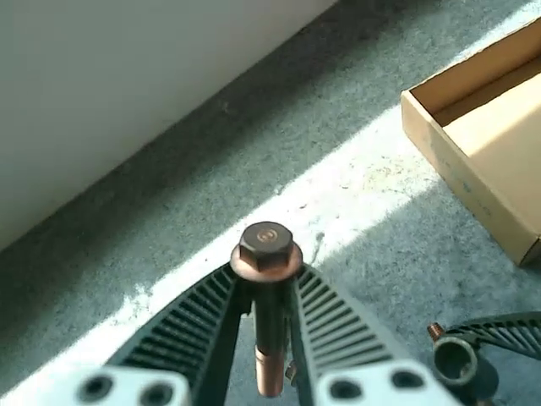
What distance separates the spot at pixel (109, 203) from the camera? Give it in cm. around 44.7 centimetres
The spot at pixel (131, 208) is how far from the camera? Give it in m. around 0.432 metres
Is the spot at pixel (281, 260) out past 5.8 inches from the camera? no
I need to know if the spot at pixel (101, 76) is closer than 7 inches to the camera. no
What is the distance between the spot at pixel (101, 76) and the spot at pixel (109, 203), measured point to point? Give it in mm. around 142 millimetres
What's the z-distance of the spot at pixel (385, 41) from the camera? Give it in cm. around 42.2 centimetres
